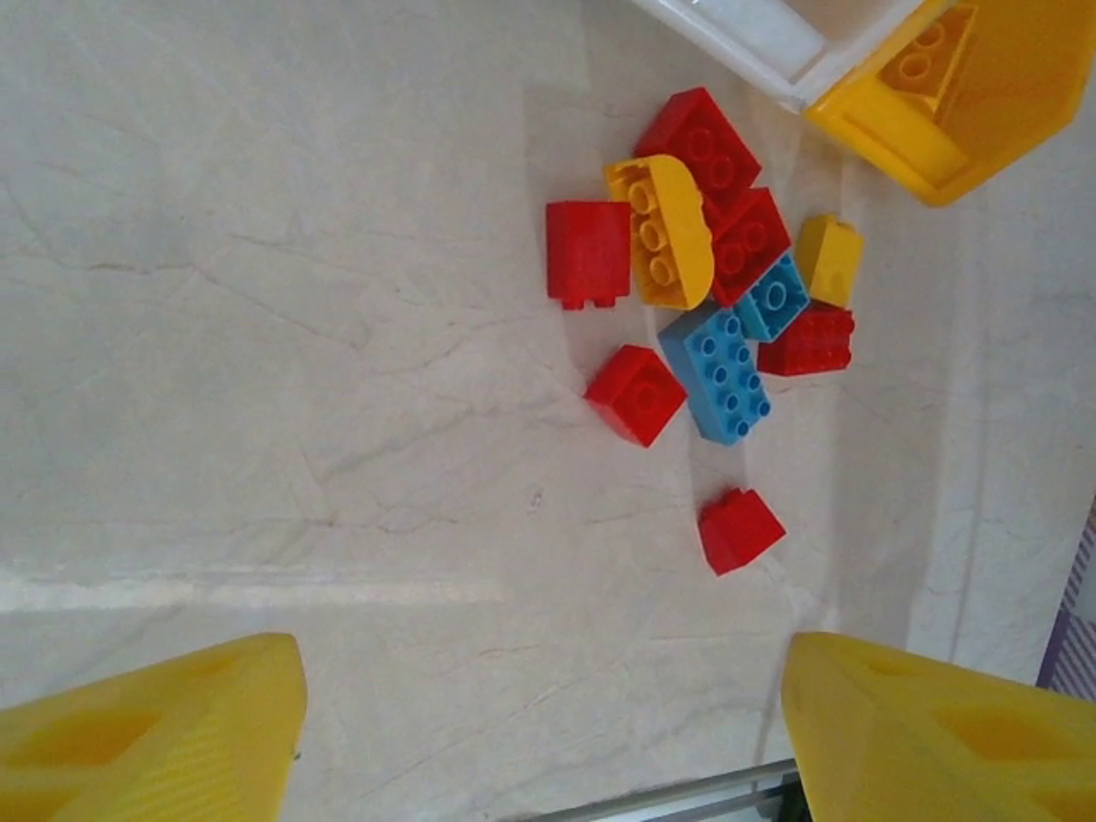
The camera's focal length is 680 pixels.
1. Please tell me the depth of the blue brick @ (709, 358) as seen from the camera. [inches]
The camera is 12.1in from the blue brick @ (709, 358).
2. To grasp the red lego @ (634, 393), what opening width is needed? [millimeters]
38mm, roughly.
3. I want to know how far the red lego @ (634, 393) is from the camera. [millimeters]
That's 287mm.
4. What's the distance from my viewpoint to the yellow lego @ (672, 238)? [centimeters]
I'd say 26.9cm.
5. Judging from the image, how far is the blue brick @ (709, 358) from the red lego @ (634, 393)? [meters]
Around 0.046m, point to point.
